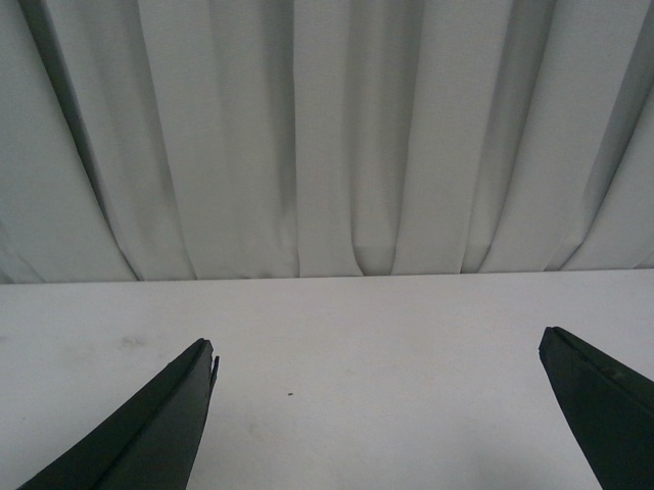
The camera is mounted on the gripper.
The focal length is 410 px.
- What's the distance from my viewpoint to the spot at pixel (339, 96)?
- roughly 16.4 inches
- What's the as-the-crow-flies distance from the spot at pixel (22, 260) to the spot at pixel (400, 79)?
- roughly 21.8 inches
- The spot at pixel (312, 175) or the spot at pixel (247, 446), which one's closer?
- the spot at pixel (247, 446)
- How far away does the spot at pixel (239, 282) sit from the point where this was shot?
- roughly 22.9 inches
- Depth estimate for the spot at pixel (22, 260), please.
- roughly 22.1 inches
